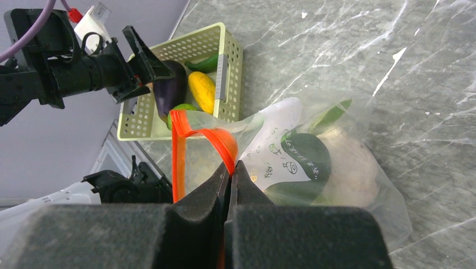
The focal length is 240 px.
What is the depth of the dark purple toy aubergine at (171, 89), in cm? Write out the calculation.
Actual size ~ 7.0 cm
Opposite edges: (153, 89), (186, 89)
Size in the image = 186 - 153 = 33 px
Distance from the camera = focal length * actual size / size in the image = 240 * 7.0 / 33 = 50.9 cm
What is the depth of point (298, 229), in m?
0.031
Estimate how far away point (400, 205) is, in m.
0.311
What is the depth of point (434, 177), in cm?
30.0
